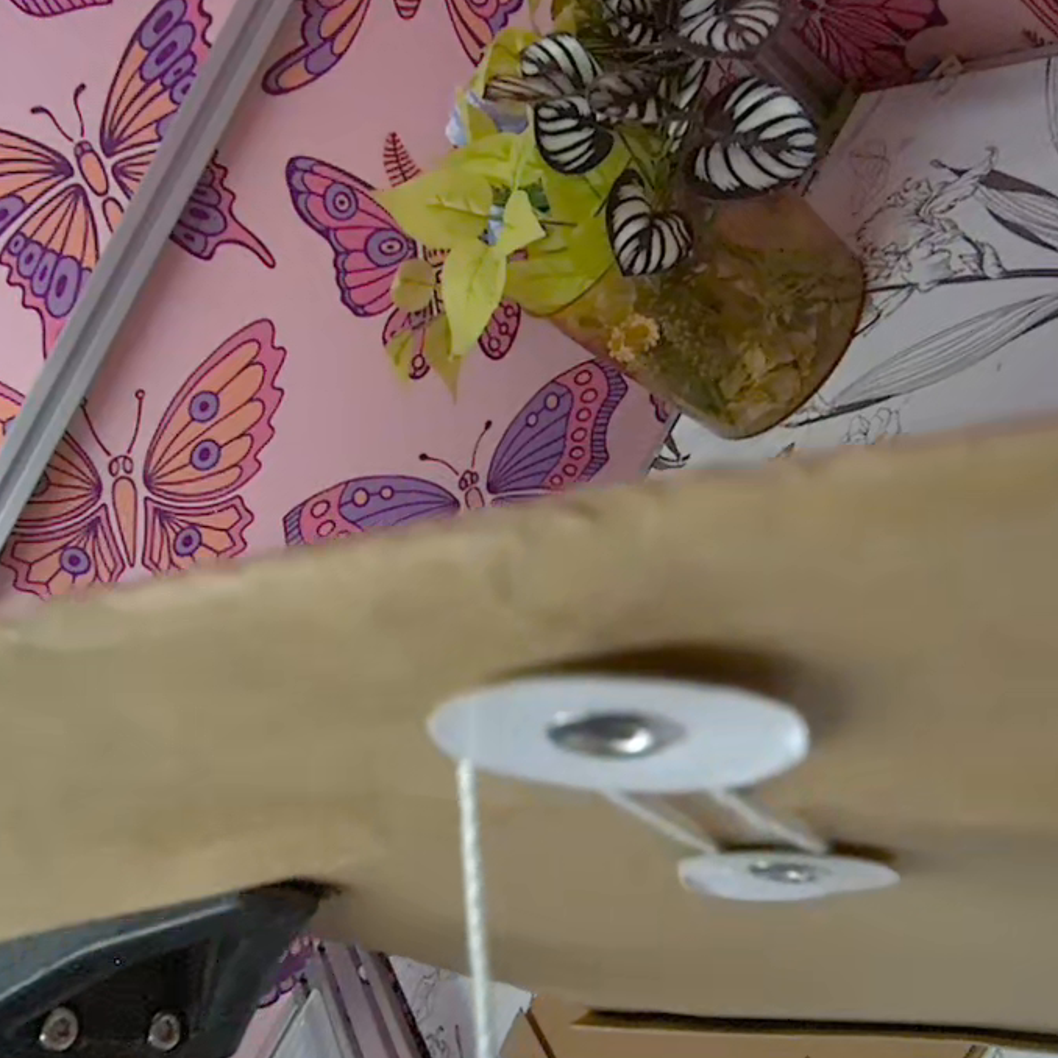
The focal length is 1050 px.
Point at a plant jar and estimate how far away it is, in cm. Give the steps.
Pixel: (737, 331)
Endpoints: (640, 383), (839, 237)
Apparent size = sqrt((839 - 640)^2 + (383 - 237)^2) = 247 px
Actual size ≈ 15.0 cm
Distance from the camera = focal length * actual size / apparent size = 1050 * 15.0 / 247 = 63.8 cm
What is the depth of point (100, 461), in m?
0.74
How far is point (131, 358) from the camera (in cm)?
73.3
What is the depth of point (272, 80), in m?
0.72
